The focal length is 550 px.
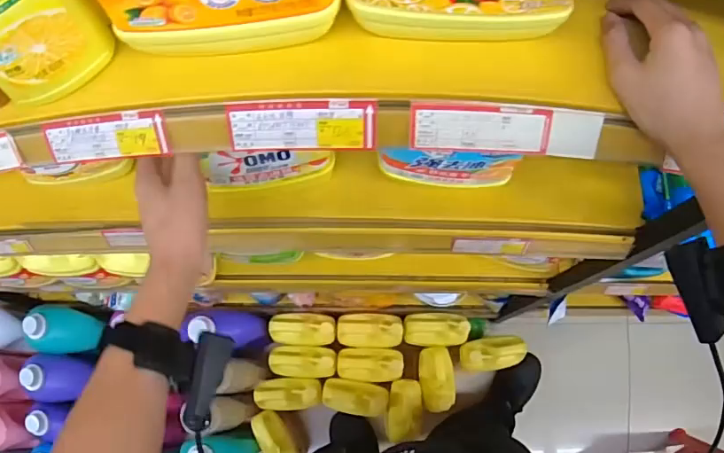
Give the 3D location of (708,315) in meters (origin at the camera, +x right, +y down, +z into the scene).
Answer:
(0.237, 0.053, 0.313)

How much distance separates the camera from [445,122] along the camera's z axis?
1.116 ft

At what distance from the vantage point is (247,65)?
339mm

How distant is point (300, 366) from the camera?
1115 mm

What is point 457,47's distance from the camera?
33.7 cm

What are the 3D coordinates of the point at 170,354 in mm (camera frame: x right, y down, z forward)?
(-143, 93, 380)

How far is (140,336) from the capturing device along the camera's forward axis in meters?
0.36

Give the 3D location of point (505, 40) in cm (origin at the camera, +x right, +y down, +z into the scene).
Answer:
(9.5, -12.4, 33.6)

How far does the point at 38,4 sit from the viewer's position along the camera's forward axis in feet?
0.86

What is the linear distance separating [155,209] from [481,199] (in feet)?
1.16

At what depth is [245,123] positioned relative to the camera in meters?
0.34

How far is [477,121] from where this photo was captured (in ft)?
1.11

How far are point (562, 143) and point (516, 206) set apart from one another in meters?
0.27

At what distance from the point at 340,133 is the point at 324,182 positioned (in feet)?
0.81

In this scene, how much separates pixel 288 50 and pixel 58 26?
5.88 inches

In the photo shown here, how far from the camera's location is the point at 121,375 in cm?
32.7
